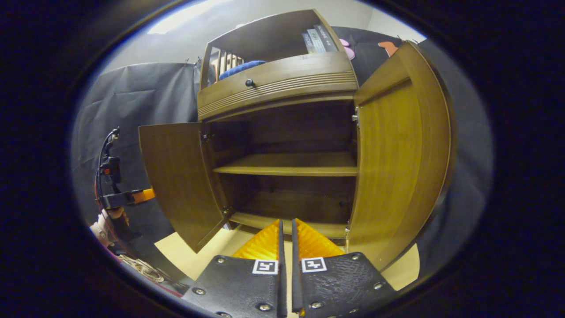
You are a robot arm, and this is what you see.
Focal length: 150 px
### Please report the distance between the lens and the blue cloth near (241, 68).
Measured from the camera, the blue cloth near (241, 68) is 0.344 m away.

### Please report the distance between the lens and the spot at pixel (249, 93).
Measured from the camera, the spot at pixel (249, 93) is 0.338 m away.

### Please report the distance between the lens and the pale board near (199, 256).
Measured from the camera, the pale board near (199, 256) is 0.390 m away.

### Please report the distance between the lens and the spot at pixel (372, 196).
Measured from the camera, the spot at pixel (372, 196) is 0.204 m away.

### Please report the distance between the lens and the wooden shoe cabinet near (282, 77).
Measured from the camera, the wooden shoe cabinet near (282, 77) is 0.294 m away.

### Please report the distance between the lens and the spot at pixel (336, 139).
Measured from the camera, the spot at pixel (336, 139) is 0.569 m away.

